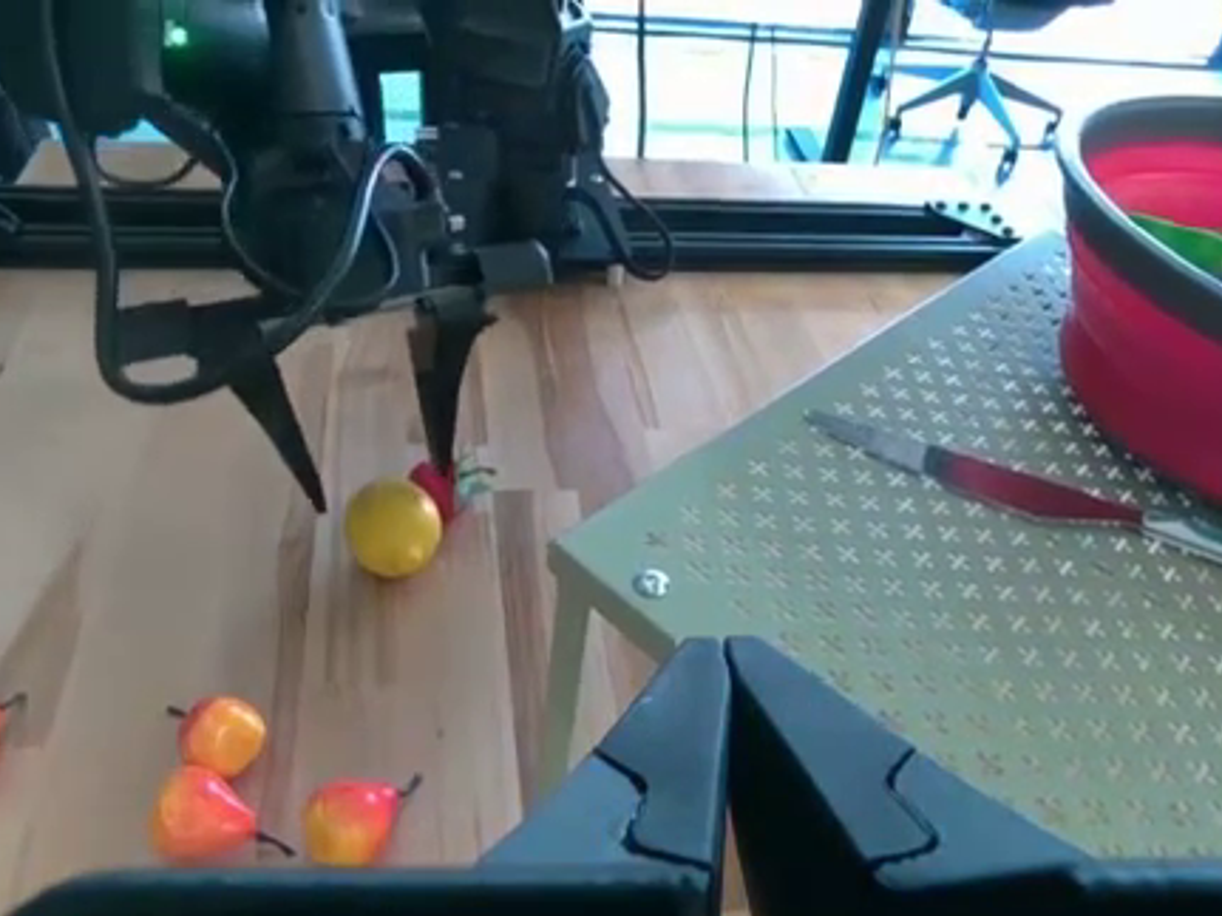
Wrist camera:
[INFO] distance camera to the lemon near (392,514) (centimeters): 41.3
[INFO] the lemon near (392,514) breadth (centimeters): 4.3
